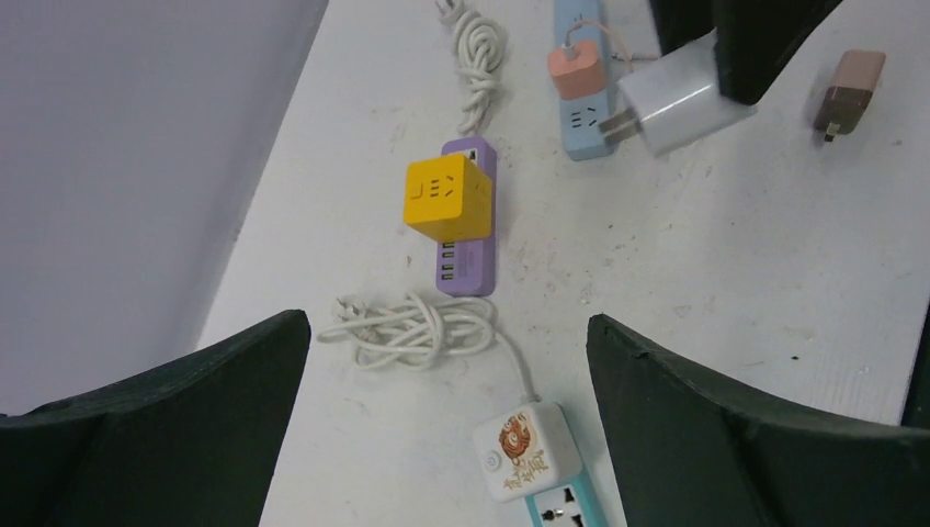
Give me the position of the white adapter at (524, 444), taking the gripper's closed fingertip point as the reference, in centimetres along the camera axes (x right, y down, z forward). [4.8, 10.4, 17.8]
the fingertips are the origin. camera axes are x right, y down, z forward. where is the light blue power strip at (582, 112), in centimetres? [11.6, -16.1, 28.6]
